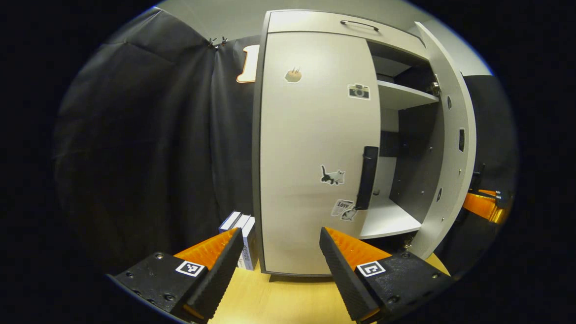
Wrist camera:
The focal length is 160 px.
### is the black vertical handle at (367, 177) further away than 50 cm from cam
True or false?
False

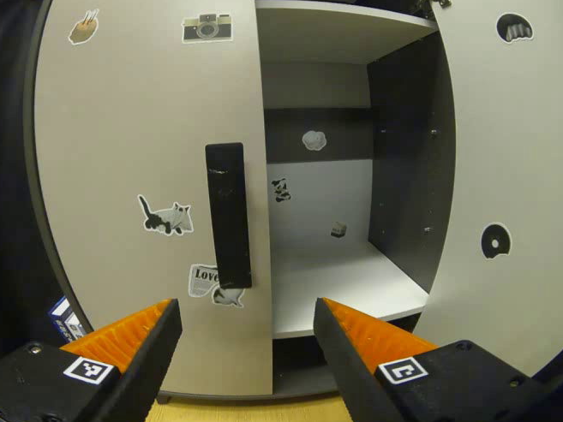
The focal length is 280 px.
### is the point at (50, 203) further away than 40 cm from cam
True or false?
False

